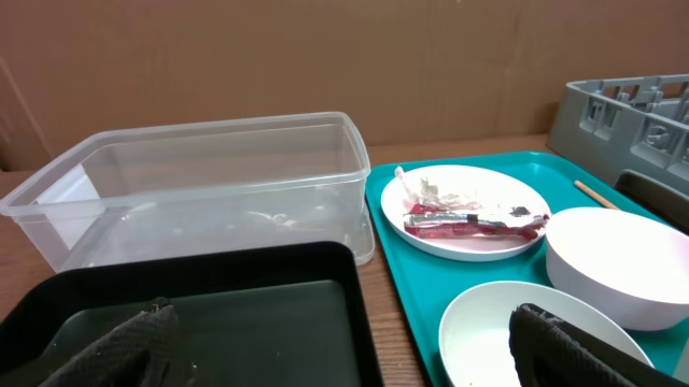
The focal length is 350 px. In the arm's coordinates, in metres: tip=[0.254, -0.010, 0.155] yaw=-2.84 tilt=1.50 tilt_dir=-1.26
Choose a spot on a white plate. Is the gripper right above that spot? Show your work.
White plate: at (498, 188)
Going straight down, the gripper lands: below the image
Error right in the image ≈ 0.192 m
Error up in the image ≈ 0.329 m
Image right, in the arm's axes = (cos(yaw), sin(yaw)) = (cos(-2.84), sin(-2.84)) = (-0.955, -0.297)
Image up, in the arm's axes = (-sin(yaw), cos(yaw)) = (0.297, -0.955)
Move = error right × image right + error up × image up = 0.192 × (-0.955, -0.297) + 0.329 × (0.297, -0.955) = (-0.086, -0.371) m
New position = tip + move = (0.254, -0.010) + (-0.086, -0.371) = (0.168, -0.381) m
Length of the move = √((-0.086)² + (-0.371)²) = 0.381 m
Lined up (within 0.02 m)? 0.381 ≥ 0.02, so no
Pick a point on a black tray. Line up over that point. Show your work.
Black tray: at (269, 301)
Going straight down, the gripper lands: below the image
Error right in the image ≈ -0.073 m
Error up in the image ≈ 0.160 m
Image right, in the arm's axes = (cos(yaw), sin(yaw)) = (cos(-2.84), sin(-2.84)) = (-0.955, -0.297)
Image up, in the arm's axes = (-sin(yaw), cos(yaw)) = (0.297, -0.955)
Move = error right × image right + error up × image up = -0.073 × (-0.955, -0.297) + 0.160 × (0.297, -0.955) = (0.117, -0.131) m
New position = tip + move = (0.254, -0.010) + (0.117, -0.131) = (0.371, -0.141) m
Length of the move = √(0.117² + (-0.131)²) = 0.176 m
Lined up already (within 0.02 m)? 0.176 ≥ 0.02, so no
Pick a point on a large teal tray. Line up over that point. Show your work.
Large teal tray: at (432, 277)
Going straight down, the gripper lands: below the image
Error right in the image ≈ 0.078 m
Error up in the image ≈ 0.184 m
Image right, in the arm's axes = (cos(yaw), sin(yaw)) = (cos(-2.84), sin(-2.84)) = (-0.955, -0.297)
Image up, in the arm's axes = (-sin(yaw), cos(yaw)) = (0.297, -0.955)
Move = error right × image right + error up × image up = 0.078 × (-0.955, -0.297) + 0.184 × (0.297, -0.955) = (-0.020, -0.199) m
New position = tip + move = (0.254, -0.010) + (-0.020, -0.199) = (0.234, -0.209) m
Length of the move = √((-0.020)² + (-0.199)²) = 0.200 m
Lined up already (within 0.02 m)? 0.200 ≥ 0.02, so no
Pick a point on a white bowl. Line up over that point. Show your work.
White bowl: at (618, 254)
Going straight down, the gripper lands: below the image
Error right in the image ≈ 0.251 m
Error up in the image ≈ 0.188 m
Image right, in the arm's axes = (cos(yaw), sin(yaw)) = (cos(-2.84), sin(-2.84)) = (-0.955, -0.297)
Image up, in the arm's axes = (-sin(yaw), cos(yaw)) = (0.297, -0.955)
Move = error right × image right + error up × image up = 0.251 × (-0.955, -0.297) + 0.188 × (0.297, -0.955) = (-0.184, -0.254) m
New position = tip + move = (0.254, -0.010) + (-0.184, -0.254) = (0.070, -0.264) m
Length of the move = √((-0.184)² + (-0.254)²) = 0.314 m
Lined up already (within 0.02 m)? 0.314 ≥ 0.02, so no
